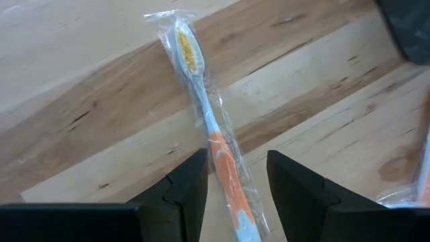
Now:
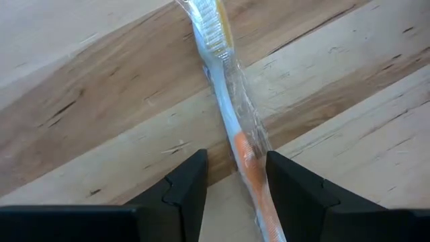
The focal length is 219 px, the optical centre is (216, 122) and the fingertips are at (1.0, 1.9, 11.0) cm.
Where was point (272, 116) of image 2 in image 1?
[248, 124]
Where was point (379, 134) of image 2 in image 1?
[332, 139]
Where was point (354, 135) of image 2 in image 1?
[312, 139]
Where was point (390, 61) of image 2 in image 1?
[339, 82]
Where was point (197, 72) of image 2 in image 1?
[189, 90]
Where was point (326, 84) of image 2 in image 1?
[291, 99]
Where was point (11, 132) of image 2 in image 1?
[34, 137]
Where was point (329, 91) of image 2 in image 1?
[293, 105]
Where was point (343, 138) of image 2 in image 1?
[304, 142]
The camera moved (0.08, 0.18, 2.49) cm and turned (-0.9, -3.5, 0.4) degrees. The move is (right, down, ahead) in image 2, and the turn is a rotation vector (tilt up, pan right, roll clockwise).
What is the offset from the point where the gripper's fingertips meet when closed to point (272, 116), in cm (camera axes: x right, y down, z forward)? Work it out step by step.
Match in image 1: (248, 124)
Lens distortion: small
Without the rotation = (248, 124) rotated by (0.9, 3.5, -0.4) degrees = (262, 120)
Shift in x = 262 - 272 = -10 px
Pixels from centre = 262 - 216 = 46 px
Depth = (focal length * move right - pixels from centre * move ahead) / shift = (219 * 0.08 - 46 * 2.49) / (-10) = (17.52 - 114.54) / (-10) = -97.02 / (-10) = 9.7 cm
Right of the camera = (x - centre x) * depth / focal length = (272 - 216) * 9.7 / 219 = 2.5 cm
Down from the camera = (y - centre y) * depth / focal length = (116 - 122) * 9.7 / 219 = -0.3 cm
Offset = (right, down, depth) - fingertips = (2.5, -0.3, 9.7) - (1.0, 1.9, 11.0) = (1.5, -2.2, -1.3) cm
Between the fingers? no
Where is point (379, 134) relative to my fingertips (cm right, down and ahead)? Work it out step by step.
Match in image 1: (332, 139)
Lens distortion: small
Without the rotation = (332, 139) rotated by (0.9, 3.5, -0.4) degrees = (350, 135)
Shift in x = 350 - 379 = -29 px
Pixels from centre = 350 - 216 = 134 px
Depth = (focal length * move right - pixels from centre * move ahead) / shift = (219 * 0.08 - 134 * 2.49) / (-29) = (17.52 - 333.66) / (-29) = -316.14 / (-29) = 10.9 cm
Right of the camera ≈ 8.3 cm
Down from the camera ≈ 0.6 cm
Offset = (right, down, depth) - fingertips = (8.3, 0.6, 10.9) - (1.0, 1.9, 11.0) = (7.3, -1.3, -0.1) cm
Between the fingers? no
